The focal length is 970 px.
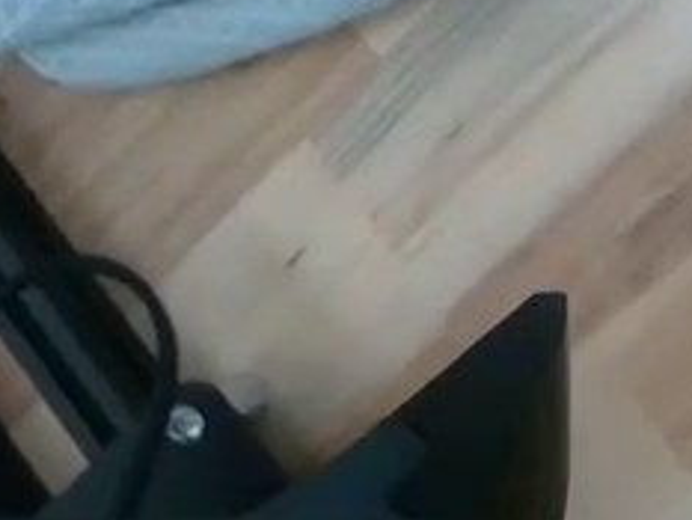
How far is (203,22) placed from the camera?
247mm

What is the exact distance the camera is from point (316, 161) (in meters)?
0.257

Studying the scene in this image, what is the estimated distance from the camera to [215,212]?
0.272 metres

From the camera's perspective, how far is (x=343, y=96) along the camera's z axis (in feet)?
0.822

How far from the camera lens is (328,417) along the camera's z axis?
0.264 metres

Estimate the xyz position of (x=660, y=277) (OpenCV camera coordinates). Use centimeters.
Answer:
(7.3, 0.5, 21.8)

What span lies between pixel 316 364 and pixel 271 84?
7.4 centimetres

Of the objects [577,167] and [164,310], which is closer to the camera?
[577,167]

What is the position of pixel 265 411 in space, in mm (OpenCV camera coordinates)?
(-19, 40, 273)

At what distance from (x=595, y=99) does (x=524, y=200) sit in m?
0.030

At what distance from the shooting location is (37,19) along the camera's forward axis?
0.826 feet

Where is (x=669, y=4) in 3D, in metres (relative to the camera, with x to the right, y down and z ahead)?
(0.074, -0.059, 0.209)

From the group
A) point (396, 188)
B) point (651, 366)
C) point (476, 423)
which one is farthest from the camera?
point (396, 188)

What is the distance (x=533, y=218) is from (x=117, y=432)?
12.0cm

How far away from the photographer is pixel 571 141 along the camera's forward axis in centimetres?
22.4

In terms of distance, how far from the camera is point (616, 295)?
224 mm

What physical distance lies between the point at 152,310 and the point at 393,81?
8.3 centimetres

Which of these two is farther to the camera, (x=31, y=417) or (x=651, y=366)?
(x=31, y=417)

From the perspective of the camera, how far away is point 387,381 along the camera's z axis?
25.5cm

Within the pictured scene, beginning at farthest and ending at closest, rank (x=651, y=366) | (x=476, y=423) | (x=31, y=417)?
(x=31, y=417), (x=651, y=366), (x=476, y=423)

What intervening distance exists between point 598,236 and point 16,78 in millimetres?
174
